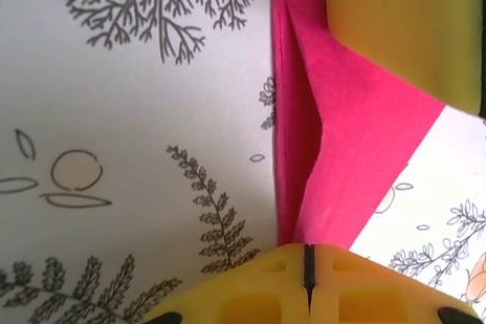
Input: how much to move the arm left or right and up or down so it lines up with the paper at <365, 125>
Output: 1.4 cm right and 2.7 cm up
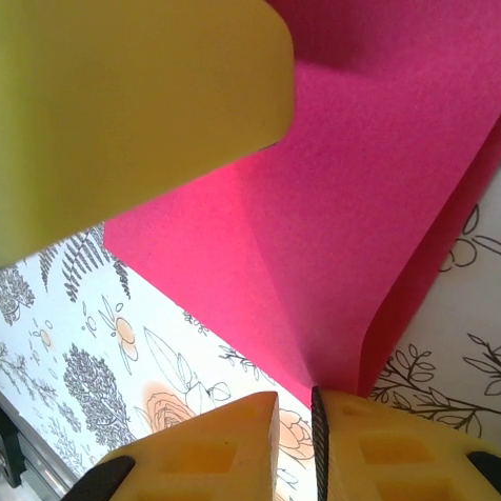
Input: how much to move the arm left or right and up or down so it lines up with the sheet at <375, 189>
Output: 1.3 cm right and 5.1 cm up
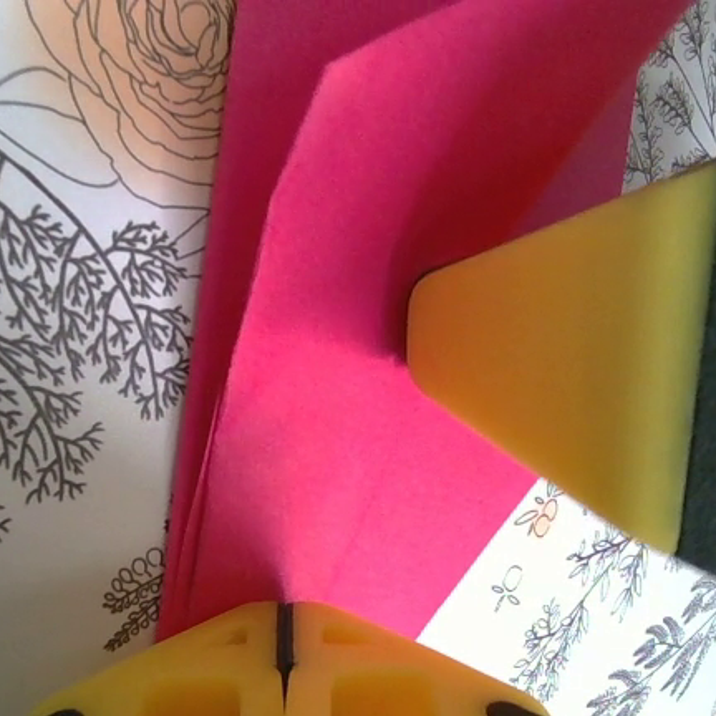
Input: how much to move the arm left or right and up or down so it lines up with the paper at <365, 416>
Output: 1.2 cm right and 2.7 cm up
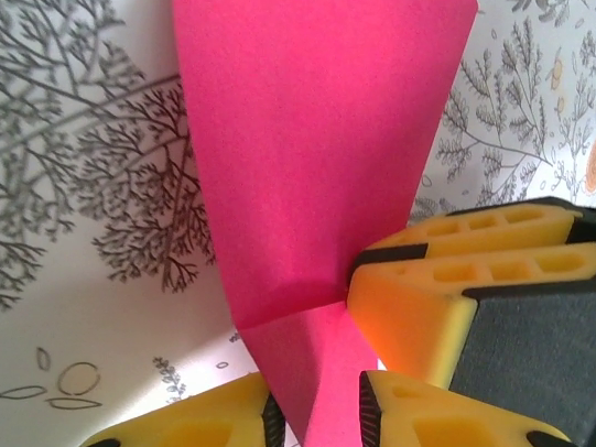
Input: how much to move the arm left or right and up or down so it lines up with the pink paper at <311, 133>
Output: 0.3 cm left and 4.7 cm up
